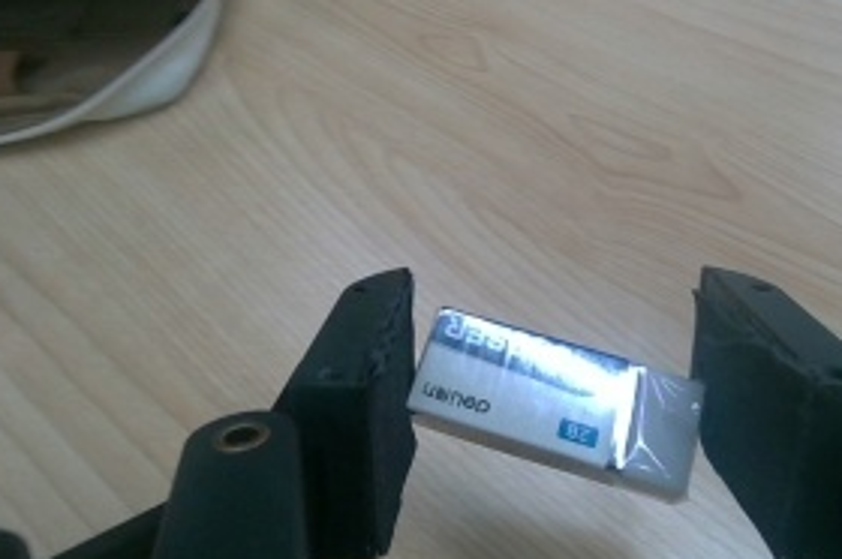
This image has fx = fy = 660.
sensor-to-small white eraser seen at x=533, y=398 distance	3.2 inches
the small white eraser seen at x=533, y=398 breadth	0.6 inches
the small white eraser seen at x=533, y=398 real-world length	1.4 inches
